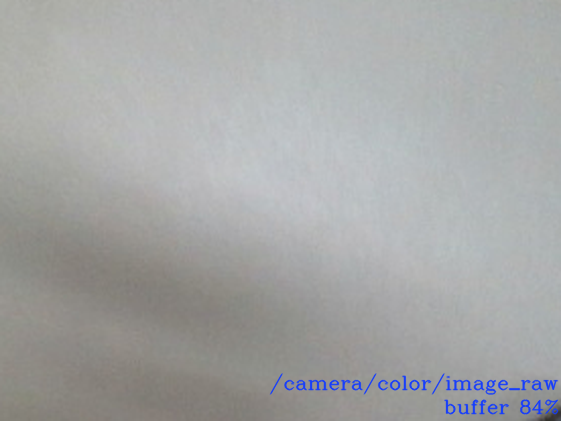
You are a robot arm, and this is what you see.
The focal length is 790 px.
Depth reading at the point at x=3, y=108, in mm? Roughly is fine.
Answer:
347 millimeters.
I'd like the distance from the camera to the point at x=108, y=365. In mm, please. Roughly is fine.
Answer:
352 millimeters.
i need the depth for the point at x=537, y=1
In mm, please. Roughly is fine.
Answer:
361 millimeters.
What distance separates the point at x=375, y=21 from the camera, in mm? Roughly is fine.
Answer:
357 millimeters.
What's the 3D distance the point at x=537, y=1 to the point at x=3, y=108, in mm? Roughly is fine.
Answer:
237 millimeters.
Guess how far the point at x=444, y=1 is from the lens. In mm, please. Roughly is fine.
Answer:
358 millimeters.
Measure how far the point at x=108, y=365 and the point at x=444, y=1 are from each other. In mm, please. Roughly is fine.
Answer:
218 millimeters.
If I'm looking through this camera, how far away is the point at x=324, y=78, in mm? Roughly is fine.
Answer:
356 millimeters.
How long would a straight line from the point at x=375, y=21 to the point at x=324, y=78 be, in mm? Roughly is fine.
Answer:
32 millimeters.
